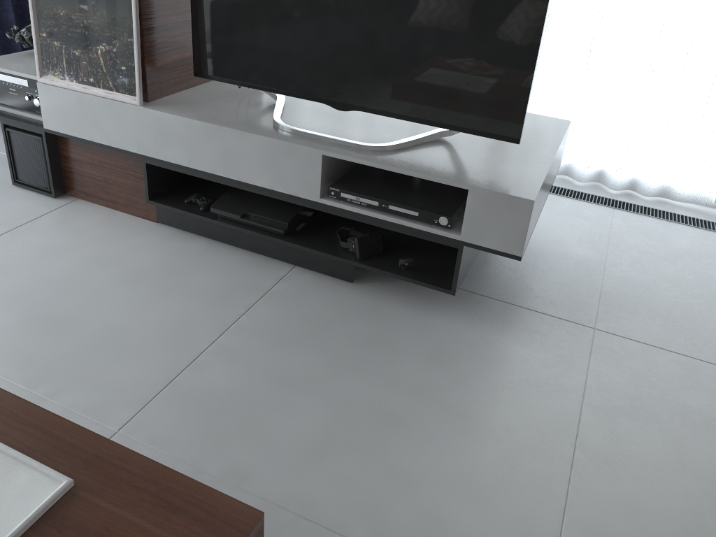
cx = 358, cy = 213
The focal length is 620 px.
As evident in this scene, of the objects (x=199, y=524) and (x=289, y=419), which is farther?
(x=289, y=419)

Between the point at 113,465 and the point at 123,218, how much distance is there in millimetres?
1615

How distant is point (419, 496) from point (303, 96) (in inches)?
52.6

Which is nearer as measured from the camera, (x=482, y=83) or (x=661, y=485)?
(x=661, y=485)

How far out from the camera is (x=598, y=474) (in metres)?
1.54

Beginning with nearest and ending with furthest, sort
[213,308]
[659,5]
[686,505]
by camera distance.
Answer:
[686,505] → [213,308] → [659,5]

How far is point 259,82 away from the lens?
2.22 metres

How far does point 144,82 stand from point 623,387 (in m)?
1.90

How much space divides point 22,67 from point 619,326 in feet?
8.29

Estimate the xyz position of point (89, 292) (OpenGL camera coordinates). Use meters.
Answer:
(-0.89, -0.26, -2.05)

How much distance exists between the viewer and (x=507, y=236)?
183 cm

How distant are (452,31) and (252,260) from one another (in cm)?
108

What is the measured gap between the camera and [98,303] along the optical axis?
1998 millimetres

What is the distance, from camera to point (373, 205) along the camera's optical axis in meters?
1.99

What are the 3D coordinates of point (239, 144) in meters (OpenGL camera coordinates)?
(-0.40, 0.24, -2.11)

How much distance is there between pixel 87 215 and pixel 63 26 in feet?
2.42

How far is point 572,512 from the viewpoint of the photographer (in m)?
1.43

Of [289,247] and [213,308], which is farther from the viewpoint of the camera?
[289,247]

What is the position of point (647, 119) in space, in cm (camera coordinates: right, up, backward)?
(140, 45, -298)

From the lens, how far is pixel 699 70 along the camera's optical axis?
2831 millimetres

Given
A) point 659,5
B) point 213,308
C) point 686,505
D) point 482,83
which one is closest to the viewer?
point 686,505

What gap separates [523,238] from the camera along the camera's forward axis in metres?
1.82

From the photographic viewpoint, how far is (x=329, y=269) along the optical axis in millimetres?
2228
